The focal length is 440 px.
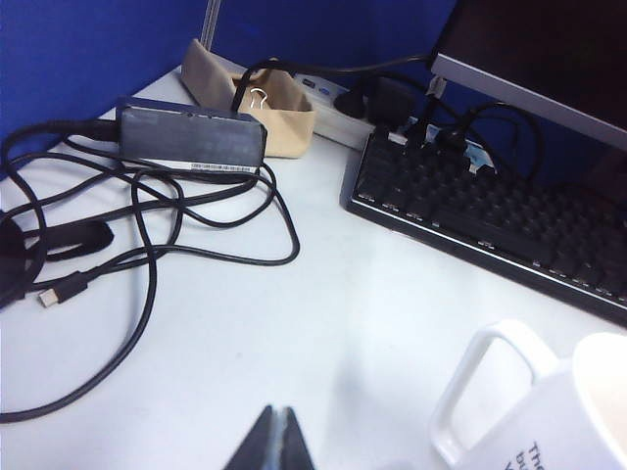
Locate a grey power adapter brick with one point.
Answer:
[191, 137]

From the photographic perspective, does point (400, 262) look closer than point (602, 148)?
Yes

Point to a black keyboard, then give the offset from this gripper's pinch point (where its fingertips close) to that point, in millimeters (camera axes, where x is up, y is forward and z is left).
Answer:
(490,220), offset (53, 327, -169)

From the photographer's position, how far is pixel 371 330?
0.31 meters

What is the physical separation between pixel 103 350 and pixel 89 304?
0.104ft

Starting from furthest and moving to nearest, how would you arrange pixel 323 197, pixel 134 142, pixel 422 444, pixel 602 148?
pixel 602 148
pixel 323 197
pixel 134 142
pixel 422 444

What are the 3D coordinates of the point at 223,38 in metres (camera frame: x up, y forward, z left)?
(0.255, 0.577, 0.126)

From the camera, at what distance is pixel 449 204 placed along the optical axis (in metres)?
0.42

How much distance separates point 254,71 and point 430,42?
27.4cm

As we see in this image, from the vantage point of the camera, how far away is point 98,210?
0.988ft

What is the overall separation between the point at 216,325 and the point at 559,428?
185mm

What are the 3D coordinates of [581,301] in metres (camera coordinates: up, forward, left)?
(-0.061, 0.421, -0.244)

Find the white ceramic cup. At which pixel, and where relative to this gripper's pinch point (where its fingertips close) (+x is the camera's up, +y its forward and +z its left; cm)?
(549, 412), offset (-2.1, 5.5, -8.5)

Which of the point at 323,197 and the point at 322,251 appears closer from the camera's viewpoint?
the point at 322,251

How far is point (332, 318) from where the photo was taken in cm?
30.2

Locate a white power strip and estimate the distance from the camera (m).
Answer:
(336, 119), 0.501 m

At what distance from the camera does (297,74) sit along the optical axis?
541 millimetres

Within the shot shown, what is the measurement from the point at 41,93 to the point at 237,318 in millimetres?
202

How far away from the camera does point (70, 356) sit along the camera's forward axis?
0.22 metres

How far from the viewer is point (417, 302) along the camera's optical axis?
1.143 ft

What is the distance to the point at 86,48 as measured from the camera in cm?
33.0
